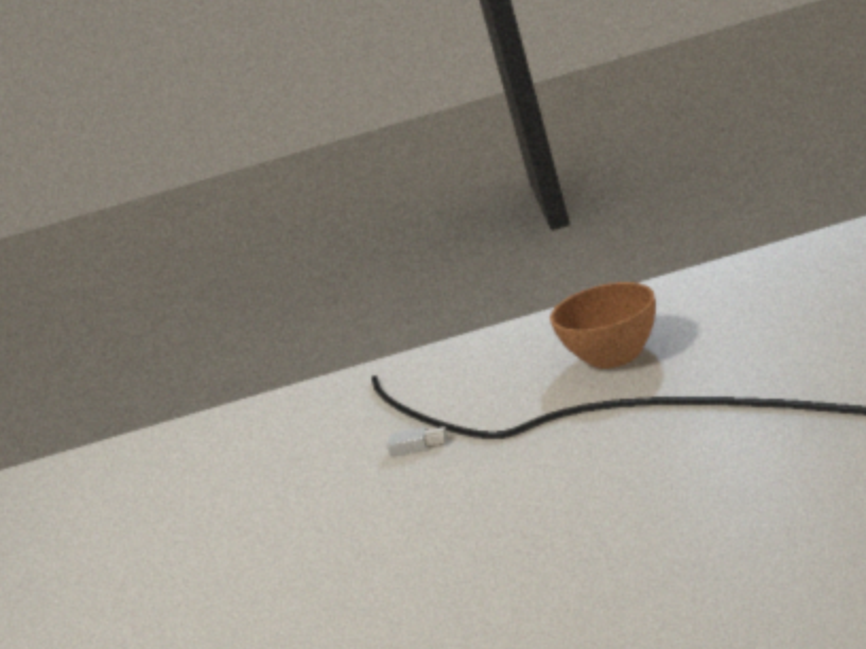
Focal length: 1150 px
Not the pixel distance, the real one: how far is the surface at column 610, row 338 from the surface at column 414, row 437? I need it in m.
approximately 0.17 metres
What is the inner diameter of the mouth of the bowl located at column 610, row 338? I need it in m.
approximately 0.08 metres
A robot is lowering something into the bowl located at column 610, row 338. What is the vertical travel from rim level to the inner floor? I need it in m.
approximately 0.04 metres
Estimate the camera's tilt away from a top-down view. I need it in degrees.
approximately 68°
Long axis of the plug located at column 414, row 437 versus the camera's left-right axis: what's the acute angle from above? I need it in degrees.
approximately 10°
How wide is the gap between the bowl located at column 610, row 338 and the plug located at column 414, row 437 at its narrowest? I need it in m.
approximately 0.12 metres
